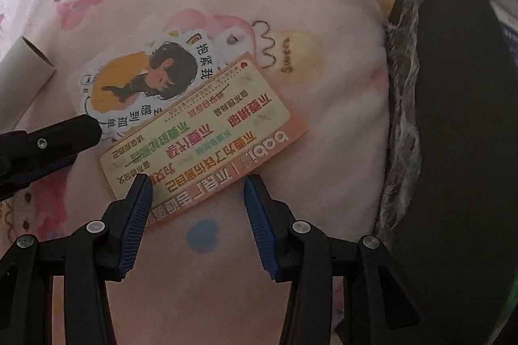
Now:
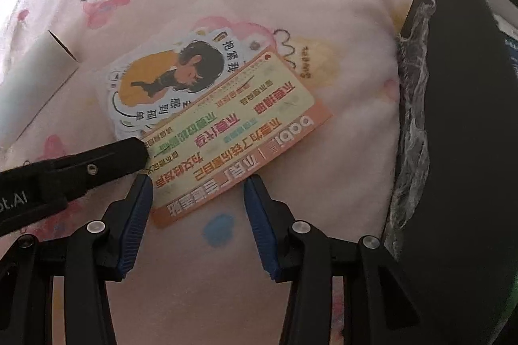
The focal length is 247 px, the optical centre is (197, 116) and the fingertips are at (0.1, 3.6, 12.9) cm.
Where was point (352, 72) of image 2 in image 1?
[337, 64]
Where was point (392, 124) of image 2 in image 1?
[381, 117]
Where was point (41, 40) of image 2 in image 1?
[15, 46]
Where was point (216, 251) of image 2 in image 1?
[200, 257]
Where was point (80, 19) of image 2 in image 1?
[53, 21]
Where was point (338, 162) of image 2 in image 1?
[325, 161]
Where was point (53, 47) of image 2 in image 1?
[26, 53]
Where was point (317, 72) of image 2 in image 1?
[299, 65]
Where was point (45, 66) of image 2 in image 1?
[20, 73]
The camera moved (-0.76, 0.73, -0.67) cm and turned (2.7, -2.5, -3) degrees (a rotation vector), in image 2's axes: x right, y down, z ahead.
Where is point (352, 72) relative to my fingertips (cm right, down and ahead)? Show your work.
Same point in image 1: (337, 64)
Lens distortion: large, but it has little effect on this depth
Corrected for the turn = (337, 64) rotated by (-2.7, 2.5, 3) degrees = (353, 83)
Disparity in y = 83 − 72 = 11 px
Pixels from centre = 83 − 116 = -33 px
Depth = (focal length × move down − pixels from centre × move ahead) / disparity = (247 × 0.73 − (-33) × (-0.67)) / 11 = (180.31 − 22.11) / 11 = 158.2 / 11 = 14.4 cm
Right of the camera ≈ 10.7 cm
Down from the camera ≈ -3.0 cm
Offset = (right, down, depth) − fingertips = (10.7, -3.0, 14.4) − (0.1, 3.6, 12.9) = (10.6, -6.6, 1.5) cm
Is that point where the fingertips would close? no
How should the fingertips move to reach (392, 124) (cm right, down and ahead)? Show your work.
Same point in image 1: (381, 117)
Lens distortion: large, but it has little effect on this depth
Corrected for the turn = (381, 117) rotated by (-2.7, 2.5, 3) degrees = (398, 139)
Disparity in y = 139 − 124 = 15 px
Pixels from centre = 139 − 116 = 23 px
Depth = (focal length × move down − pixels from centre × move ahead) / disparity = (247 × 0.73 − 23 × (-0.67)) / 15 = (180.31 − (-15.41)) / 15 = 195.72 / 15 = 13.0 cm
Right of the camera ≈ 13.3 cm
Down from the camera ≈ 0.6 cm
Offset = (right, down, depth) − fingertips = (13.3, 0.6, 13.0) − (0.1, 3.6, 12.9) = (13.2, -3.0, 0.1) cm
Is that point where the fingertips would close? no
